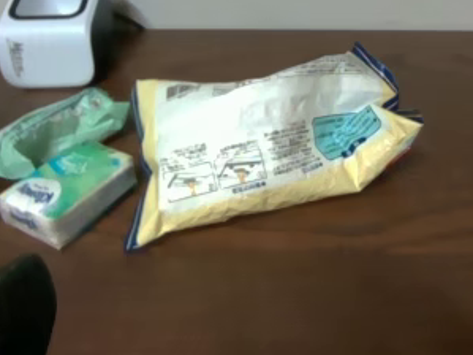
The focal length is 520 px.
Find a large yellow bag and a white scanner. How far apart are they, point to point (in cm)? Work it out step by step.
Large yellow bag: at (276, 141), depth ≈ 33.2 cm
White scanner: at (54, 26), depth ≈ 46.3 cm
Offset in the image plane ≈ 22.9 cm
Depth offset = 46.3 − 33.2 = 13.1 cm
Total distance = √(offset in the image plane² + depth offset²) = √(22.9² + 13.1²) = 26.4 cm
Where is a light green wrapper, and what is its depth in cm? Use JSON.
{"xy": [76, 121], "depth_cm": 39.2}
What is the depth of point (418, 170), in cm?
38.0
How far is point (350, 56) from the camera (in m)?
0.377
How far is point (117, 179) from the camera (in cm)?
33.9
